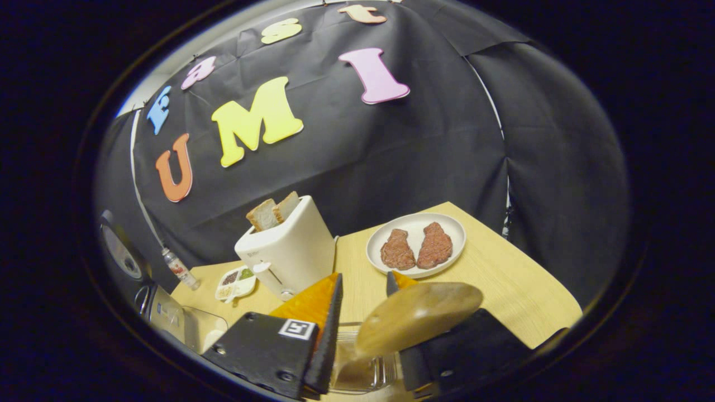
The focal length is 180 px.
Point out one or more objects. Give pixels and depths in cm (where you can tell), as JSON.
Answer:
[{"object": "little bottle", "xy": [180, 269]}, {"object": "small divided dish", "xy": [234, 281], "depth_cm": 36.1}, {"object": "plate", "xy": [416, 243], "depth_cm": 33.7}, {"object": "table", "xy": [503, 280], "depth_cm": 17.6}, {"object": "wire chopstick holder", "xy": [363, 371]}, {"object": "toaster", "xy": [288, 251], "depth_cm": 23.6}]

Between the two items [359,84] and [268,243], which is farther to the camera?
[359,84]

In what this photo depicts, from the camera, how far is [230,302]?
285mm

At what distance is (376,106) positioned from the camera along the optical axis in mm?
491

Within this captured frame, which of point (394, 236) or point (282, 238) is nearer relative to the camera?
point (282, 238)

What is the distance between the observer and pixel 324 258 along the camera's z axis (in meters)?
0.323

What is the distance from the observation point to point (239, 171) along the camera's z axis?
528 millimetres

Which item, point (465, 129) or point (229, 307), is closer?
point (229, 307)

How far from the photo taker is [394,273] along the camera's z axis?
0.421ft

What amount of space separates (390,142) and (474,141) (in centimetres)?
33.1

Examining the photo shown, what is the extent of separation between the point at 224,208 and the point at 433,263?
704 millimetres

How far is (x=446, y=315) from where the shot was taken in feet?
0.167

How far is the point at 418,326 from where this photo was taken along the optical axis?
52mm

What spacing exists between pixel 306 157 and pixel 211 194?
1.427ft

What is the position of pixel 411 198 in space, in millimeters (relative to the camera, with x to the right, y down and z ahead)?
(172, -24, 587)

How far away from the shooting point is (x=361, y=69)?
0.445 metres

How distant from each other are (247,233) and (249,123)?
48.9 centimetres

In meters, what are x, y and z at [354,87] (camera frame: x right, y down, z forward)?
(-0.019, -0.436, 0.472)
